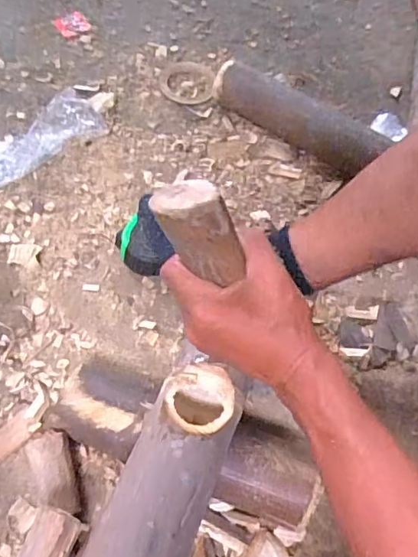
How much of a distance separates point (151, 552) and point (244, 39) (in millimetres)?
841

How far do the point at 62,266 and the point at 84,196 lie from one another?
0.12 m

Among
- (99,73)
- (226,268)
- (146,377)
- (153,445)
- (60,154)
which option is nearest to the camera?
(226,268)

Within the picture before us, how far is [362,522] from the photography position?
0.28m

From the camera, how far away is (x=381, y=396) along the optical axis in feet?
2.00

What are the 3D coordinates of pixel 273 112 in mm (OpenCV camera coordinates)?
(99, -256, 805)

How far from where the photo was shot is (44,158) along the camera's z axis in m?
0.74

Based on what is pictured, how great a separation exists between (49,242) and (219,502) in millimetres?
391

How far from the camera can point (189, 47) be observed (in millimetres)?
901

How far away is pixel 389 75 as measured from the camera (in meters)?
0.92

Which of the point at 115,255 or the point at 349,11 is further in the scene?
the point at 349,11

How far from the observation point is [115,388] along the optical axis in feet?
1.73

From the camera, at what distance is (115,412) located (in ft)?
1.67

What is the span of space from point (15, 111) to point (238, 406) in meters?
0.58

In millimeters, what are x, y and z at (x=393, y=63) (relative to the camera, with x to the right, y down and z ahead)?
(324, -377, 930)

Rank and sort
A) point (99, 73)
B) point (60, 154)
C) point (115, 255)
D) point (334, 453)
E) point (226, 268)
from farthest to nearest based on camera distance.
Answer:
point (99, 73) > point (60, 154) > point (115, 255) > point (226, 268) > point (334, 453)

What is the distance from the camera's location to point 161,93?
0.84m

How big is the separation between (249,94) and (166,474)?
0.59m

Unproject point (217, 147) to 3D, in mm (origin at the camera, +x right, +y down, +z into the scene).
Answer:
(12, -200, 789)

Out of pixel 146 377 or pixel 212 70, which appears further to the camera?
pixel 212 70

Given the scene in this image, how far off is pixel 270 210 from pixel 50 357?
374 millimetres

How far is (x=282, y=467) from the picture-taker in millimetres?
500

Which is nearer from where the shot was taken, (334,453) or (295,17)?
(334,453)
